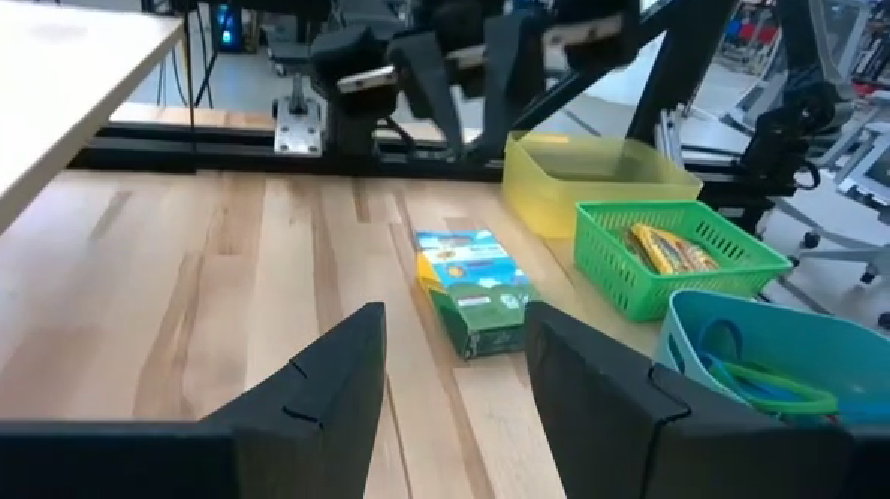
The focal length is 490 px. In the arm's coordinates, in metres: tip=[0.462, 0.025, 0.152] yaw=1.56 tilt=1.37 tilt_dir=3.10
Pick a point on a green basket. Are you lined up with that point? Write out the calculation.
Green basket: at (636, 289)
Where the gripper would land if lowered vertically: below the image
Offset right in the image: about 0.181 m
Offset up in the image: about 0.215 m
Image right, in the arm's axes = (cos(yaw), sin(yaw)) = (cos(1.56), sin(1.56)) = (0.011, 1.000)
Image up, in the arm's axes = (-sin(yaw), cos(yaw)) = (-1.000, 0.011)
Move = offset right * image right + offset up * image up = 0.181 * (0.011, 1.000) + 0.215 * (-1.000, 0.011) = (-0.213, 0.183) m
Goal = tip + move = (0.462, 0.025) + (-0.213, 0.183) = (0.249, 0.208) m
Length of the move = sqrt((-0.213)^2 + 0.183^2) = 0.281 m
Lined up (within 0.02 m)? 0.281 >= 0.02, so no
